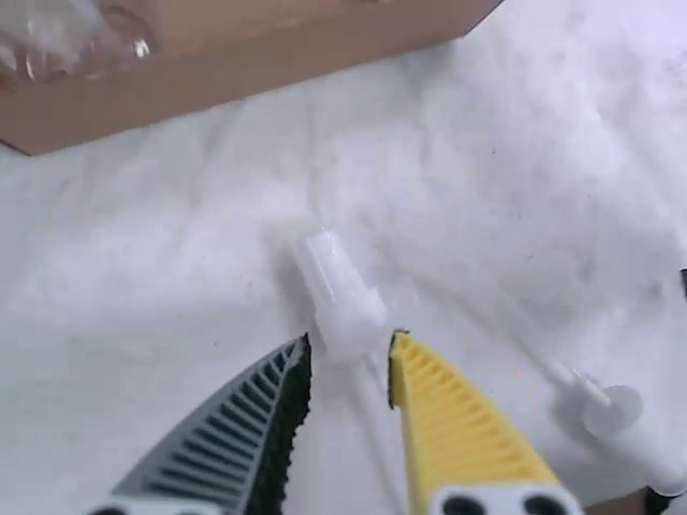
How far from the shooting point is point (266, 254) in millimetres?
172

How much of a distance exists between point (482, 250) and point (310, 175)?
7.3cm

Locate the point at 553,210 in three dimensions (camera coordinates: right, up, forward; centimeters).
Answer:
(8.5, 2.0, 19.8)

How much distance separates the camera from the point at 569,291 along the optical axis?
0.651 ft

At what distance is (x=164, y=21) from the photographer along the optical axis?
0.556ft

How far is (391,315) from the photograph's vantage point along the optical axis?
0.597 feet

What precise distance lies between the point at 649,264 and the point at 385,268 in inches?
4.58

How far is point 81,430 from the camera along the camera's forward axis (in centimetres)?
15.3

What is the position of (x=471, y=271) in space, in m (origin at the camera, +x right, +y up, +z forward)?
(0.049, -0.005, 0.189)

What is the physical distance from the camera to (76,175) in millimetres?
157

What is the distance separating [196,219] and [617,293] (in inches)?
6.72

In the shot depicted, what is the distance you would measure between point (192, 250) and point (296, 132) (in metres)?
0.06

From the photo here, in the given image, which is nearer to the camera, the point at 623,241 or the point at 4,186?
the point at 4,186

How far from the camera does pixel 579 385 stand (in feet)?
0.65

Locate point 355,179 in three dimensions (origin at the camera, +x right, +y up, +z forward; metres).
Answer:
(0.004, 0.030, 0.182)

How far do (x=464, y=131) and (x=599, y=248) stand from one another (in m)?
0.07

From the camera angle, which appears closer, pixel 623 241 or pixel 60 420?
pixel 60 420

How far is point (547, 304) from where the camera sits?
0.20 m

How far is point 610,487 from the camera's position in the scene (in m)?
0.20

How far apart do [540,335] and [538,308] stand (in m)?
0.01
